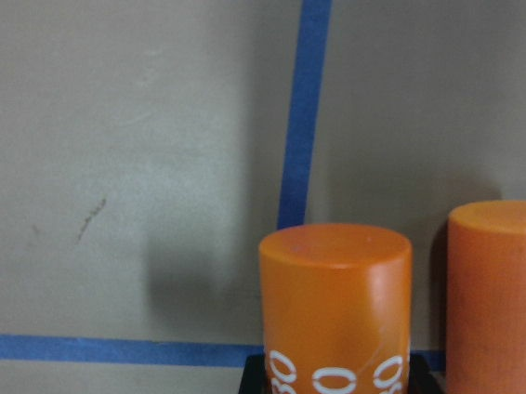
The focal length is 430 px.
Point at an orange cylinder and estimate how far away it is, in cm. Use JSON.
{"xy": [335, 281], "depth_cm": 11.3}
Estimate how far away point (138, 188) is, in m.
0.151
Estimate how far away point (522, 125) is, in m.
0.168
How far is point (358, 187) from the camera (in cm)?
16.3
